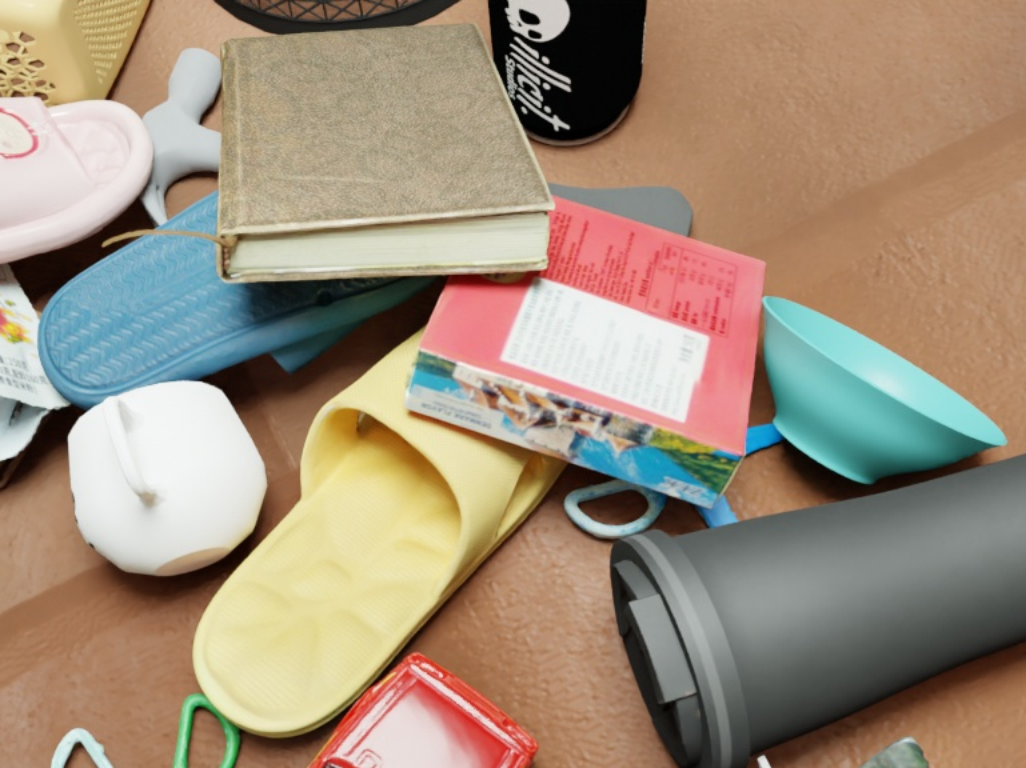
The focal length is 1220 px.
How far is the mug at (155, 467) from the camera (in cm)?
56.0
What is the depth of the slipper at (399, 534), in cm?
56.8
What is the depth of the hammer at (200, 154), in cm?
66.1
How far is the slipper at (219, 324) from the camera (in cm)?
61.1
